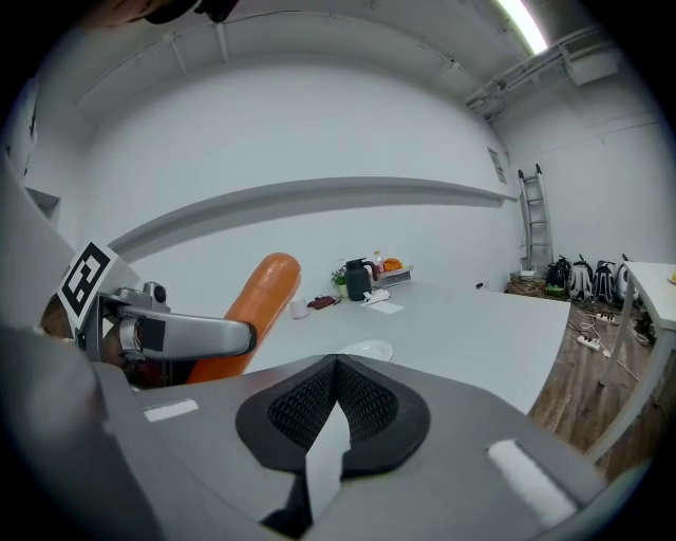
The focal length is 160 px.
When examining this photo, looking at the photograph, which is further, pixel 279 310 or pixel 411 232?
pixel 411 232

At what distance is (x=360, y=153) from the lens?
0.913m

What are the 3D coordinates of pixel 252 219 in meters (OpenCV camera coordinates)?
(-0.534, -0.323, 0.898)

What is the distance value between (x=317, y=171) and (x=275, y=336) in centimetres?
89.3

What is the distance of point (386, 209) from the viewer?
1.119 meters

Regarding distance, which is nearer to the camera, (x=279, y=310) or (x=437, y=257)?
(x=279, y=310)

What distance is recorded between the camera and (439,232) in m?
1.260

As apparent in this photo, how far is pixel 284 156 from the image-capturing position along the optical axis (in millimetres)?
799

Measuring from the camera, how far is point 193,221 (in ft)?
2.616

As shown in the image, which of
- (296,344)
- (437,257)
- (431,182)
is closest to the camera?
(296,344)

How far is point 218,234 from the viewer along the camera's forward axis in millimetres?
845

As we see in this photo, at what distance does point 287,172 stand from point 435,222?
48.39 inches

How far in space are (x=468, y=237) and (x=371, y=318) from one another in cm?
154.9

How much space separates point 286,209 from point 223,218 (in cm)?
41.1

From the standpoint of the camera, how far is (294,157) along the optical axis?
2.666ft

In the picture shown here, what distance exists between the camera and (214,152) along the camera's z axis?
0.694 m

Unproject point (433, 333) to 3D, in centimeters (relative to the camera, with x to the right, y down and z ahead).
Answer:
(25.4, 16.7, 37.7)

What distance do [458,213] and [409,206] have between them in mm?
659

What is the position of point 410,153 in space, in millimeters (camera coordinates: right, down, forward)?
(552, -910, 1014)

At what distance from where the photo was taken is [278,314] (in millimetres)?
149

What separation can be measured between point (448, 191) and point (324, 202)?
1.248 m

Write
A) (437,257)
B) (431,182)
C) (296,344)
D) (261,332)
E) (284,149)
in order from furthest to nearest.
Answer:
(437,257) → (431,182) → (284,149) → (296,344) → (261,332)

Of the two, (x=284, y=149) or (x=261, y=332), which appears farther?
(x=284, y=149)
